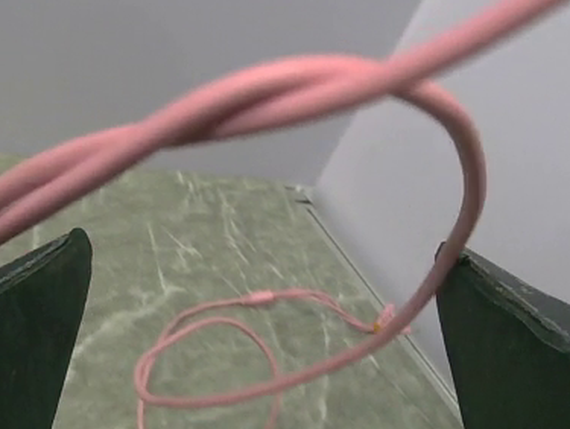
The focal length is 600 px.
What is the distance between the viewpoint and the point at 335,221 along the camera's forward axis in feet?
2.781

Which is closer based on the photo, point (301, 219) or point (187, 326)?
point (187, 326)

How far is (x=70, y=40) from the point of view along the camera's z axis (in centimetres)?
56.6

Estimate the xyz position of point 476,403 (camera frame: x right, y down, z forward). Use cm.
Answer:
(3.6, 3.5, 11.2)

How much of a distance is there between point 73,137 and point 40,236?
14.3 cm

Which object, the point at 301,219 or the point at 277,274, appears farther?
the point at 301,219

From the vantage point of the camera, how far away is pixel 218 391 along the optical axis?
49.5 cm

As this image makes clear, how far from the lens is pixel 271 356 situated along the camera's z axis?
555mm

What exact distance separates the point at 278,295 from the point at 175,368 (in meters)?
0.166

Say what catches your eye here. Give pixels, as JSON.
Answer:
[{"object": "pink cable", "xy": [260, 92]}]

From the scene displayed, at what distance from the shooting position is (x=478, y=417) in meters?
0.111

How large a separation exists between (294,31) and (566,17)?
29.5 centimetres

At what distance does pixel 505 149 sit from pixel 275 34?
29.1cm

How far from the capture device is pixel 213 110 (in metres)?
0.094

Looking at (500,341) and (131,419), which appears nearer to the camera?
(500,341)

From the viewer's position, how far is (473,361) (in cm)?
11.5

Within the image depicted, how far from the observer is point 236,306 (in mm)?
588

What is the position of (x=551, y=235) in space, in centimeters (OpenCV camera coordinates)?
(27.7, 2.1, 61.8)
